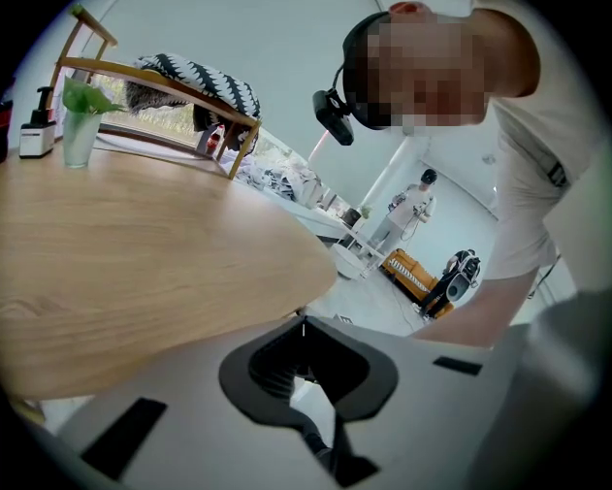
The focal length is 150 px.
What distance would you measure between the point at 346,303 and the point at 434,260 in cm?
306.0

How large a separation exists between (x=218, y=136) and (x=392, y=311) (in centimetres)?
223.3

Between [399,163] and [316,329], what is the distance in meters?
3.164

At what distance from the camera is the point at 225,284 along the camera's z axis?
0.488ft

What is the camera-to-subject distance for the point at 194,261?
144 mm

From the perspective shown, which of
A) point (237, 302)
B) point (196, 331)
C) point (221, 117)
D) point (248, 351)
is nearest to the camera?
point (248, 351)

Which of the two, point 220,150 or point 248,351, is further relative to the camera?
point 220,150

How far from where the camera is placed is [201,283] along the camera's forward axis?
13.0 centimetres

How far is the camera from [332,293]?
1170mm

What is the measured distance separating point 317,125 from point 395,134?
168.7 cm

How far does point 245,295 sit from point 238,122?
2.298ft

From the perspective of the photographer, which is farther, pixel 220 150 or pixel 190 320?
pixel 220 150

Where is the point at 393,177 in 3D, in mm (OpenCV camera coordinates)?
(1600, -1245, 2327)

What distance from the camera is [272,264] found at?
232mm

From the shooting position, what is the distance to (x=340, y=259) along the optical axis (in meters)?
1.431

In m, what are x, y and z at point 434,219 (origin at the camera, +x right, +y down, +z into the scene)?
(2.979, -0.584, 2.740)

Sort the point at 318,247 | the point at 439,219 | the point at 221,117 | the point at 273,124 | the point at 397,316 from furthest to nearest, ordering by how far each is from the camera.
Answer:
the point at 439,219
the point at 397,316
the point at 273,124
the point at 221,117
the point at 318,247

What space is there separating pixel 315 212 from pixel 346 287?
83.3cm

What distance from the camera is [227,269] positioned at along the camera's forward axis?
0.168 m

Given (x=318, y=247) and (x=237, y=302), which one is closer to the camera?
(x=237, y=302)

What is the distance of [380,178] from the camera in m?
2.435

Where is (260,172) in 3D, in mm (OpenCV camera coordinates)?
(-310, -499, 919)

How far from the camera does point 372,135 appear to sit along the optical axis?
1.516 m
